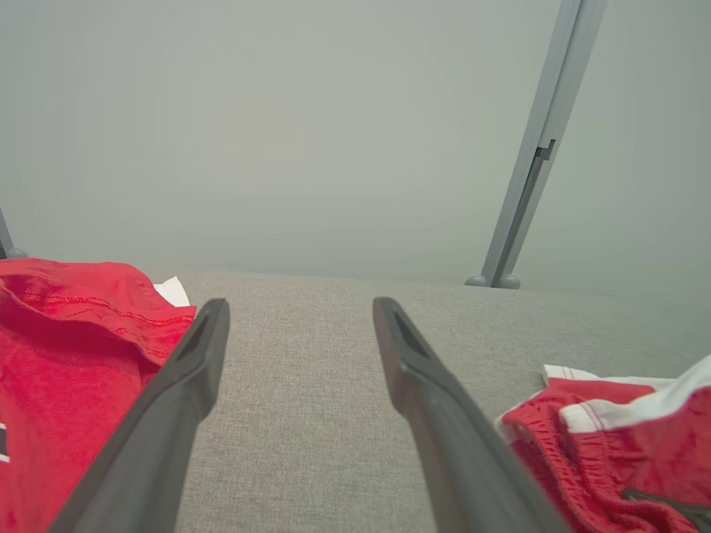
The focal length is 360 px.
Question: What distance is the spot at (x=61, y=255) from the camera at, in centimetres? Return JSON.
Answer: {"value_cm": 68.7}

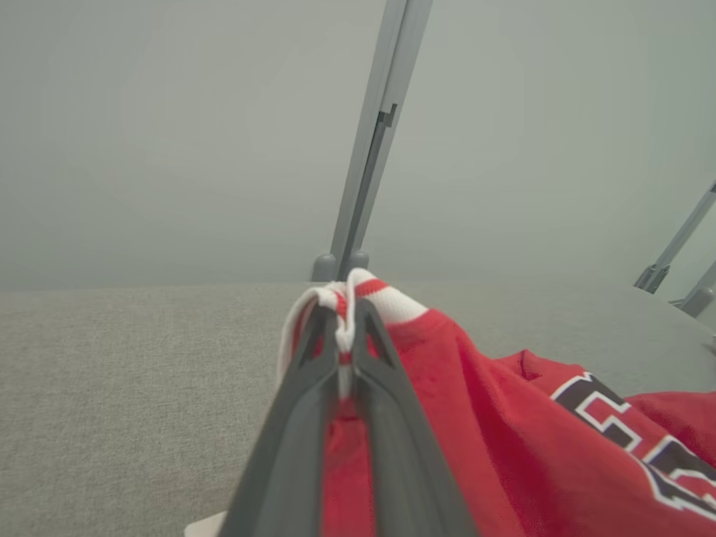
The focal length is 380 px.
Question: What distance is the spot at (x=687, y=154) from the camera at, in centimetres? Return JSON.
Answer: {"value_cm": 89.7}

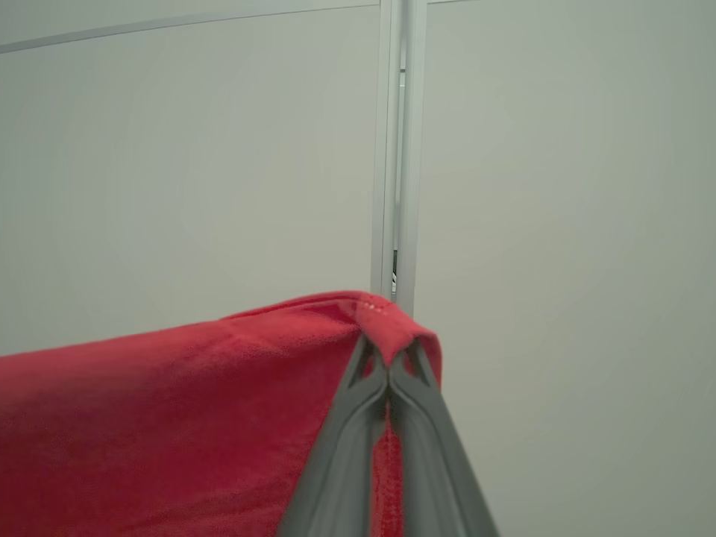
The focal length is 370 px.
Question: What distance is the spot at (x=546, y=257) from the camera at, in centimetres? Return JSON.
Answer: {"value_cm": 55.2}

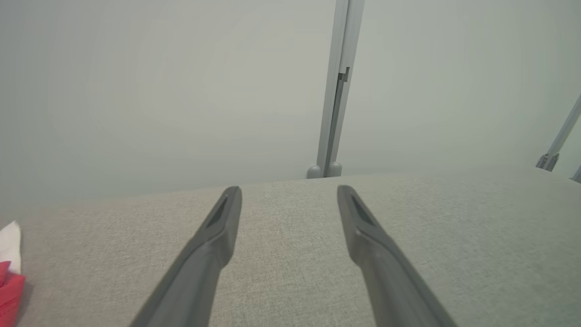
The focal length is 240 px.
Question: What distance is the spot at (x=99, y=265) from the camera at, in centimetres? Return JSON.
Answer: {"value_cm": 20.8}

